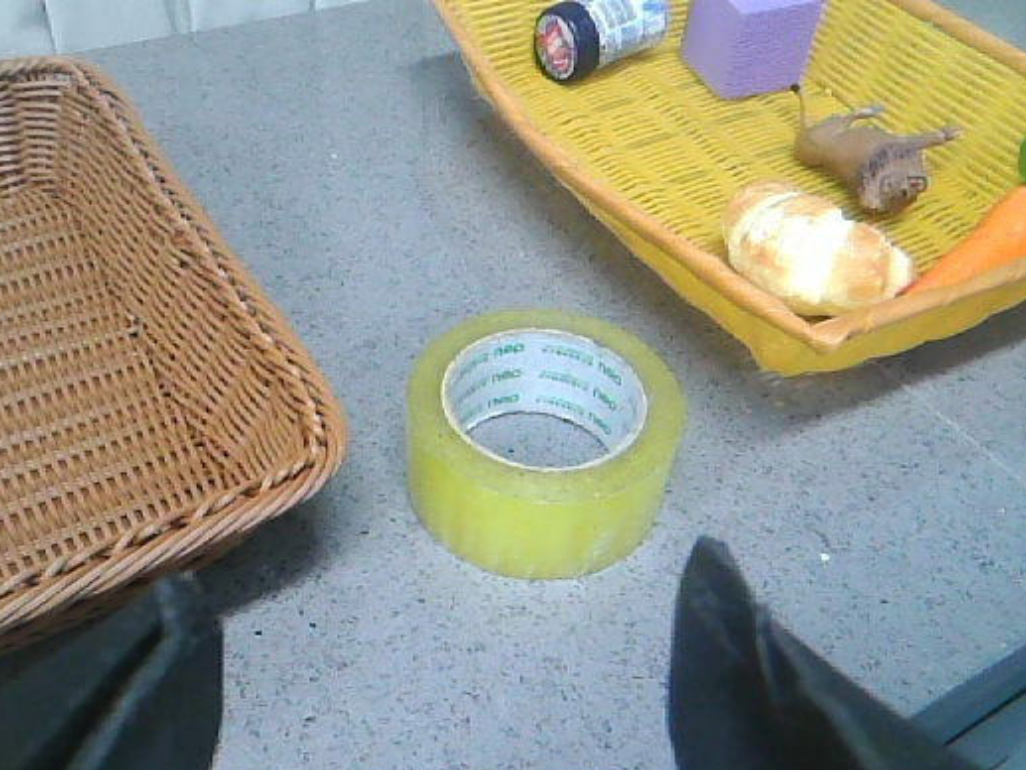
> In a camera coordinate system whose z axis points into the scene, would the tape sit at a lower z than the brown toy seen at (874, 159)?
yes
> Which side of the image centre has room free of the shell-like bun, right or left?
left
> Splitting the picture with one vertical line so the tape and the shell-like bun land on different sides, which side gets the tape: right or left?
left
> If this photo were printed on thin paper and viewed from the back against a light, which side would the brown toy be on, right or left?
left
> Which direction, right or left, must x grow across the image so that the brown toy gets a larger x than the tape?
right
